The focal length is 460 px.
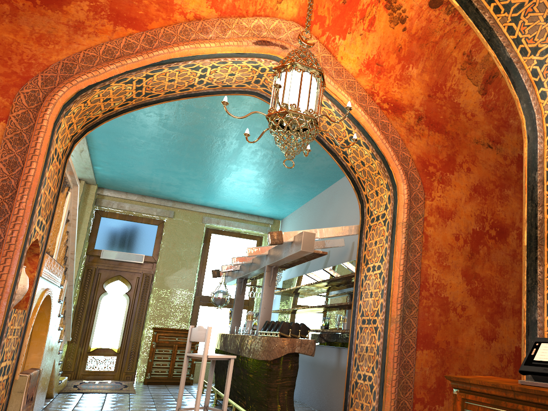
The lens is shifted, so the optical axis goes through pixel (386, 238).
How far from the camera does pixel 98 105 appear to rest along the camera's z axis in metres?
4.75

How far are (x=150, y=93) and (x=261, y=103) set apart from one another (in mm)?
1583

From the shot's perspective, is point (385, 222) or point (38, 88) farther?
point (385, 222)

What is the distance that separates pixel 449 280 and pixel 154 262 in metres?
8.55

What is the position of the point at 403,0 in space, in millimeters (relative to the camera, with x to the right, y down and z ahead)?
(184, -2774, 5326)

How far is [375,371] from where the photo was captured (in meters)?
5.45

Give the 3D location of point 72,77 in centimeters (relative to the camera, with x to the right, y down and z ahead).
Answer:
(-281, -143, 408)

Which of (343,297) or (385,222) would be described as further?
(343,297)

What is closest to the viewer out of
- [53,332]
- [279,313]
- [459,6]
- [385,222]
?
[459,6]

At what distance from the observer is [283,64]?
4.06 metres

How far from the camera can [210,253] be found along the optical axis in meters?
12.0

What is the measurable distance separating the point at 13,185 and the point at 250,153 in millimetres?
4661

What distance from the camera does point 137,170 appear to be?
952 centimetres

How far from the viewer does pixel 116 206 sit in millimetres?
10976

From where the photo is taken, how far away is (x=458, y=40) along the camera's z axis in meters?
5.85

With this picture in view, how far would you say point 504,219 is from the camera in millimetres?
6456

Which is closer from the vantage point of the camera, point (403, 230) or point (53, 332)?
point (403, 230)

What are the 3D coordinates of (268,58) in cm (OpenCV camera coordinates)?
(-137, -207, 527)

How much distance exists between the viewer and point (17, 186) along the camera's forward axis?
380cm

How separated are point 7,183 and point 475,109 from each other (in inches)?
209

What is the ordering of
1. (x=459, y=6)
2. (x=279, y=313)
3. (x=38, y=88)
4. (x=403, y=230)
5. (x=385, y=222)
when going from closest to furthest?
1. (x=459, y=6)
2. (x=38, y=88)
3. (x=403, y=230)
4. (x=385, y=222)
5. (x=279, y=313)

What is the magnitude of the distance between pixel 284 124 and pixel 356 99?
64.8 inches

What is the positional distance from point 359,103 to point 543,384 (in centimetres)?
394
